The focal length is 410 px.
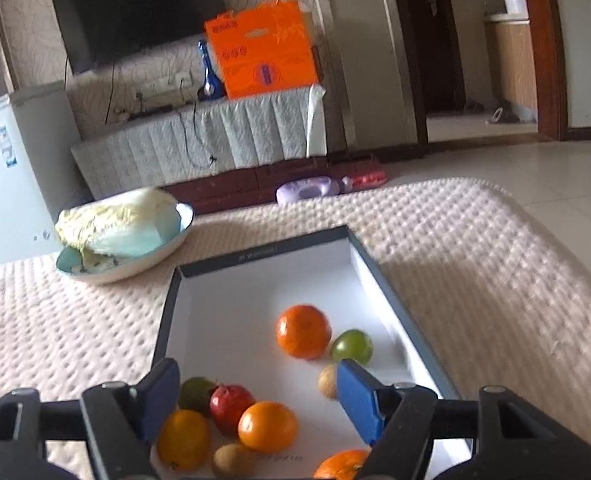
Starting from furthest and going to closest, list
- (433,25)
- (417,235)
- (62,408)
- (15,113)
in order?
(433,25), (15,113), (417,235), (62,408)

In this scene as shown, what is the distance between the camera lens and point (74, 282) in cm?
50.0

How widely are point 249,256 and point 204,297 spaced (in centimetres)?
5.9

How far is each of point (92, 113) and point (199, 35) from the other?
792 millimetres

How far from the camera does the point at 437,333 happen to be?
11.71 inches

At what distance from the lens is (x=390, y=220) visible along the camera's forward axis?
1.604ft

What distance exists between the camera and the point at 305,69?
1.637 m

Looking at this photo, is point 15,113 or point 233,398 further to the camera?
point 15,113

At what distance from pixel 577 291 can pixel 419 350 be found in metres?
0.180

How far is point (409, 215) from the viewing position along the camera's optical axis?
1.606ft

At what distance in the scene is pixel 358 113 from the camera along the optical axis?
2109mm

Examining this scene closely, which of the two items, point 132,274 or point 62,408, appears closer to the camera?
point 62,408

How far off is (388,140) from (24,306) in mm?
2029

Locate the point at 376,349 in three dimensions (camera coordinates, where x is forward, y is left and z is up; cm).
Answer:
(29.3, -6.1, -8.0)

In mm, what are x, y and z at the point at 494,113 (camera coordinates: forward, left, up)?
(2809, -1548, 988)

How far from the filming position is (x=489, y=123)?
2.701 m

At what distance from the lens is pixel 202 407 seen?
24.6 centimetres

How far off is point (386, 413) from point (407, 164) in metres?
2.198

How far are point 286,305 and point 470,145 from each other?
7.600 ft

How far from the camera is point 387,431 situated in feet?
0.235

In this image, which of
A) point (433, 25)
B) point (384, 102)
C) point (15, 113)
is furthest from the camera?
point (433, 25)

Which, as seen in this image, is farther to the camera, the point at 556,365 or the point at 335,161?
the point at 335,161

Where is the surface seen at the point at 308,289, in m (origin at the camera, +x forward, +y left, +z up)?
(0.381, -0.012, -0.046)
